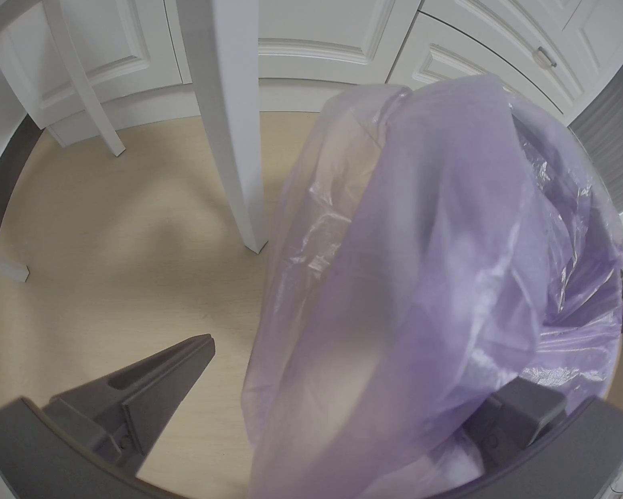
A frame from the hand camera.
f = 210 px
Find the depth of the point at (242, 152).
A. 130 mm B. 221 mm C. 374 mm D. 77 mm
A.
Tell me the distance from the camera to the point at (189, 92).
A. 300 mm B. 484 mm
A.
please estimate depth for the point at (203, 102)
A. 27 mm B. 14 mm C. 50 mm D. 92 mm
D.
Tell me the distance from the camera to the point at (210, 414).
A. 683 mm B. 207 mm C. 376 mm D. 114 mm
B.
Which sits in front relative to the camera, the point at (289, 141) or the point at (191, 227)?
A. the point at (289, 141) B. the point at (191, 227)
B.
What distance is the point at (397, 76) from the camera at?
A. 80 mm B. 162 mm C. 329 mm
C.
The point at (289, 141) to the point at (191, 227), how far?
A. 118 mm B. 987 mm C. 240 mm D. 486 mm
C.
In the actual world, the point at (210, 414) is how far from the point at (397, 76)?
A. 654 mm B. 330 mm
A.
